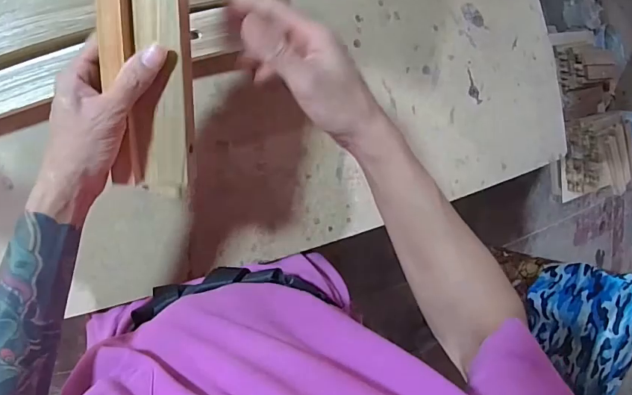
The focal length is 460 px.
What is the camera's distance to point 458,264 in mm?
350

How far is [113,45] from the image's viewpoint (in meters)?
0.276

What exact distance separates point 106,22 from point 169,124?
0.086 m

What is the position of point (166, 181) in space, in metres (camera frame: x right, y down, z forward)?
(-0.111, -0.012, 0.329)

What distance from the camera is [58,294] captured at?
298mm

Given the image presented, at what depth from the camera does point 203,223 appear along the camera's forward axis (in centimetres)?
51.6

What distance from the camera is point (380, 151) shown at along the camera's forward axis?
1.120 ft

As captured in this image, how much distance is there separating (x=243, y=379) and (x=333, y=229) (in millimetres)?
305

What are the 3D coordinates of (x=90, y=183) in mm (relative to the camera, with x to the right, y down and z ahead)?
(-153, -10, 288)

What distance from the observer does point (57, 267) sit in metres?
0.289

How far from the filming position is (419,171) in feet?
1.137

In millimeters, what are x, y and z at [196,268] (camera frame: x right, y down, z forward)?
(-139, 83, 522)

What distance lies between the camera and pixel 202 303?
1.330 feet

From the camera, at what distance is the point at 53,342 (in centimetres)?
29.6

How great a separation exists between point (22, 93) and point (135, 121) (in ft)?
0.651
